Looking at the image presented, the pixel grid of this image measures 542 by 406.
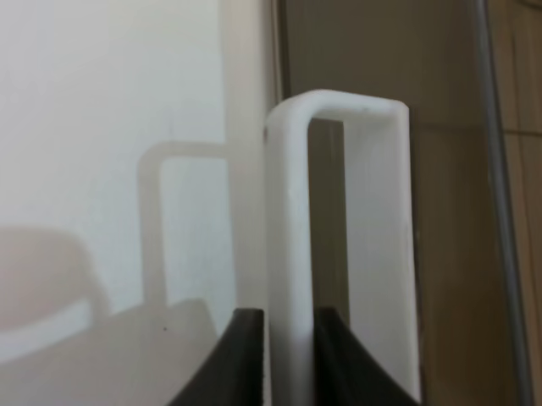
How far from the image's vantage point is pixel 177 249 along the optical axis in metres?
0.16

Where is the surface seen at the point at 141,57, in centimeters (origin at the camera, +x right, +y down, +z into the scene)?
(-4.1, -4.5, 16.0)

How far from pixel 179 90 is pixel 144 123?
0.65 inches

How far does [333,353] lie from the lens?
0.09m

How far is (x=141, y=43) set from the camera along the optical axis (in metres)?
0.16

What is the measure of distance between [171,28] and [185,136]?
0.03 m

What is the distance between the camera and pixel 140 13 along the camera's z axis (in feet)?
0.53

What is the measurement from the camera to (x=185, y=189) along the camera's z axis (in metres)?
0.17

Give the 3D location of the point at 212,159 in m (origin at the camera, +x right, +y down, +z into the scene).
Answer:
(-0.020, -0.015, 0.172)

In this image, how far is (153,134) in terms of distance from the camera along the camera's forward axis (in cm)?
16.1

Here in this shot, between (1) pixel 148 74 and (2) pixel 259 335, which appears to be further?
(1) pixel 148 74

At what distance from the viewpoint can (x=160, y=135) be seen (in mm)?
162

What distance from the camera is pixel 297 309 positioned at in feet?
0.33

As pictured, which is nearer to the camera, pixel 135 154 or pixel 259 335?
pixel 259 335

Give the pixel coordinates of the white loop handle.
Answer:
[287,211]

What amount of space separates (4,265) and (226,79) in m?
0.09
